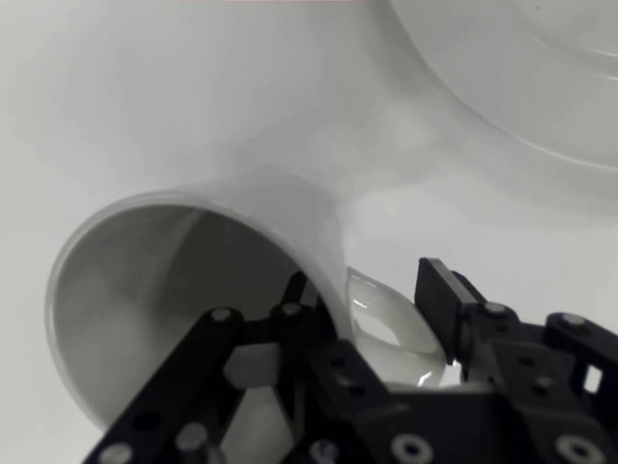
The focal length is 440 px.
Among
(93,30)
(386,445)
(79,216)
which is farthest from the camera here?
(79,216)

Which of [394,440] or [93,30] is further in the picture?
[93,30]

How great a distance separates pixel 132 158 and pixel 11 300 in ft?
0.36

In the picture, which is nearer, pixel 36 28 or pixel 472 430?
pixel 472 430

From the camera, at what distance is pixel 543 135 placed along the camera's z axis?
18.5cm

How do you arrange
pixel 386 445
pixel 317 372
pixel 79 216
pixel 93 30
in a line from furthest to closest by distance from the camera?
pixel 79 216, pixel 93 30, pixel 317 372, pixel 386 445

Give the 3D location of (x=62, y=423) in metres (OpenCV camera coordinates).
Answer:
(-0.147, 0.114, 0.255)

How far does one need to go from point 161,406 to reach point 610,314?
0.23m

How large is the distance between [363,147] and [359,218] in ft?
0.12

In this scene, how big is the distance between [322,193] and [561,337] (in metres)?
0.12

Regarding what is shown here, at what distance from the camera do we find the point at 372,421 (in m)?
0.08

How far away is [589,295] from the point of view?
22.7 centimetres

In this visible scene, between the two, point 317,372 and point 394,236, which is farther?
point 394,236

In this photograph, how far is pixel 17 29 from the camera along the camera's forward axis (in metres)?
0.20

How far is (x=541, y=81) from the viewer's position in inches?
7.30

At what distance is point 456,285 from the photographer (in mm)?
147

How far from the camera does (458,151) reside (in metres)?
0.21

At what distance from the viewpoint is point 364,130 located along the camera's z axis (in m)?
0.21

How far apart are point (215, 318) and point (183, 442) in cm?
4.3

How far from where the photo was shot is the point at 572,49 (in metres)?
0.19

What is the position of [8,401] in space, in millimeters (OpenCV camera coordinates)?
(-177, 100, 252)

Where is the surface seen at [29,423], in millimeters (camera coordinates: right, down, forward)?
(-167, 114, 255)

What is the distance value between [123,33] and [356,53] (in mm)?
109
